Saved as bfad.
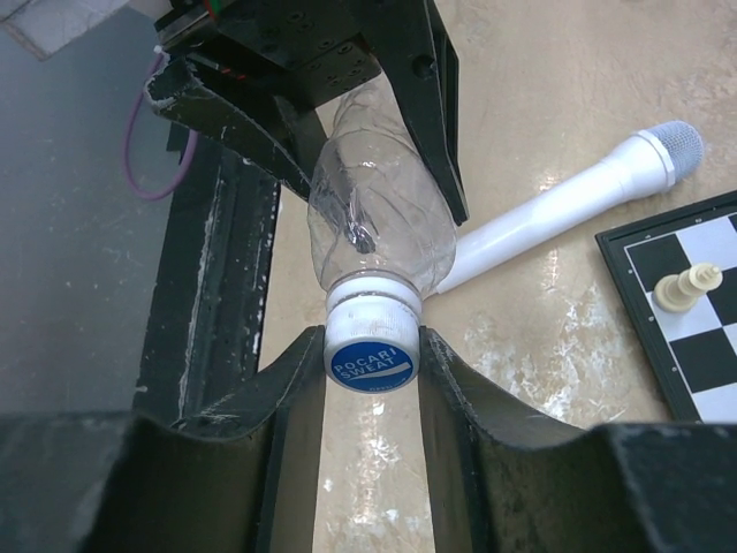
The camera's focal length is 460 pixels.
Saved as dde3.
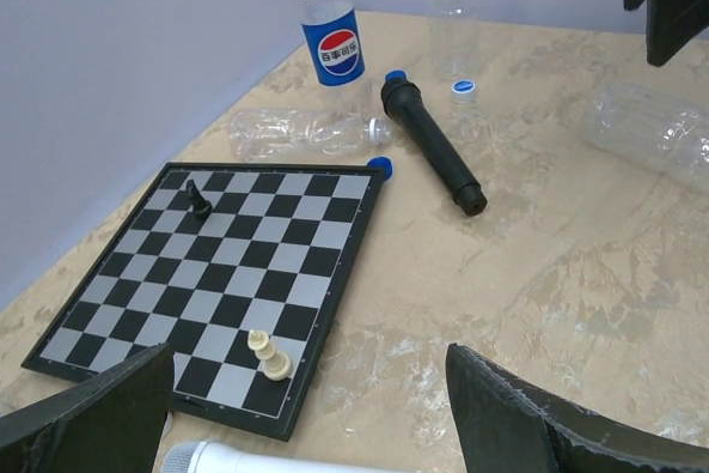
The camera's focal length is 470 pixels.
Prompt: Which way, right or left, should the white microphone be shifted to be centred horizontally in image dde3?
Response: Right

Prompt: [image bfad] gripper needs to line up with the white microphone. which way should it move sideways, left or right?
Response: Right

